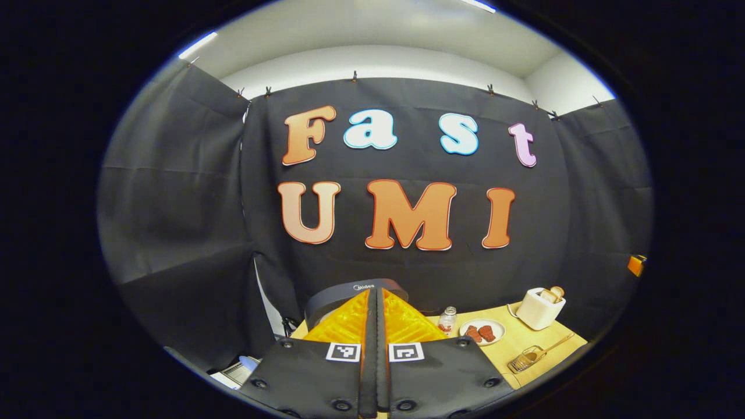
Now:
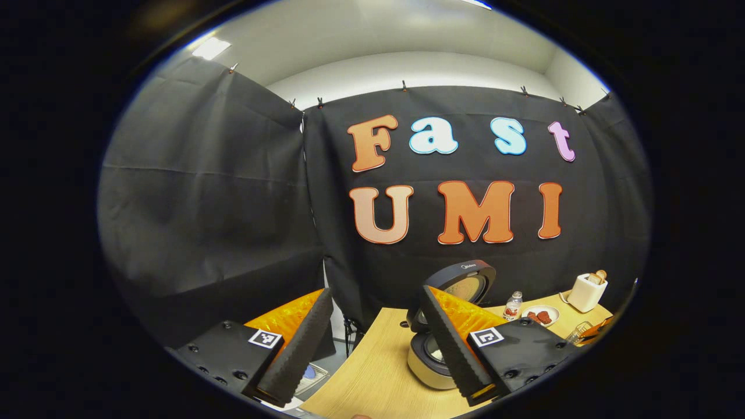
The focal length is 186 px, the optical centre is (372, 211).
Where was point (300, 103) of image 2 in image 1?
[250, 92]
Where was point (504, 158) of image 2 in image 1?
[449, 158]
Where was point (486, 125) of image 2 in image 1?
[434, 121]
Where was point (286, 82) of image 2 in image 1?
[245, 72]
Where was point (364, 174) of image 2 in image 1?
[293, 168]
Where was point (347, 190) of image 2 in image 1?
[276, 184]
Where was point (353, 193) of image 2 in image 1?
[281, 187]
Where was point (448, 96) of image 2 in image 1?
[399, 89]
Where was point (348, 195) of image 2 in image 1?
[277, 189]
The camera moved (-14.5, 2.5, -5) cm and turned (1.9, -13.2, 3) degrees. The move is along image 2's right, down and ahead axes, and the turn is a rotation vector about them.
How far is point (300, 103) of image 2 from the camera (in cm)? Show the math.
Same point in image 1: (250, 92)
Lens distortion: too large to triangulate
Estimated depth ~ 102.6 cm
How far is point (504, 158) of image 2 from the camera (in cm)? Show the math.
Same point in image 1: (449, 158)
Lens distortion: too large to triangulate
Estimated depth ~ 68.0 cm
